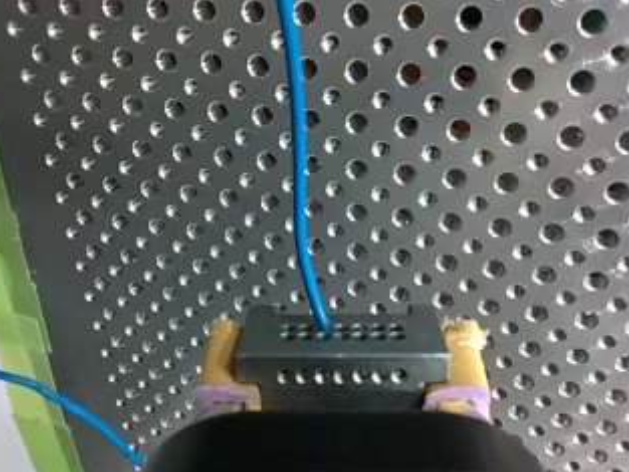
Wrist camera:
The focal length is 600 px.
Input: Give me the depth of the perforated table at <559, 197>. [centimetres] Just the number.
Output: 23.3
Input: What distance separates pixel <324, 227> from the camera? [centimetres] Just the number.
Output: 27.0
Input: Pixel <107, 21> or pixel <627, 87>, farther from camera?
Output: pixel <107, 21>
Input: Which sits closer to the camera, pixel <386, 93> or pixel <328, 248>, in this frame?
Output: pixel <386, 93>
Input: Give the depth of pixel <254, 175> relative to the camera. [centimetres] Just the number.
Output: 26.8
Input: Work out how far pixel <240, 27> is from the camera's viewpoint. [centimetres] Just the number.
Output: 23.7
